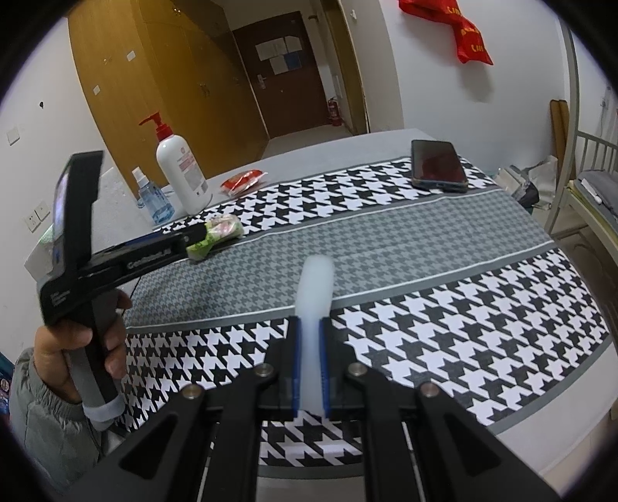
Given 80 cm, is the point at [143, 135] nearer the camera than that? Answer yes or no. No
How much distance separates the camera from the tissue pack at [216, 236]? About 26.7 cm
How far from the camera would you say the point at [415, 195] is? About 25.9 cm
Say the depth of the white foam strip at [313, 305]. About 13.4 cm
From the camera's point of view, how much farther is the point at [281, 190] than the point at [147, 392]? About 18.2 cm
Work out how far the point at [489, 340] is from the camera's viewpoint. About 12.6 cm
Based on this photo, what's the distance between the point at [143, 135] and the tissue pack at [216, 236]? About 146.0 cm
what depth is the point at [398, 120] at About 110.8 cm
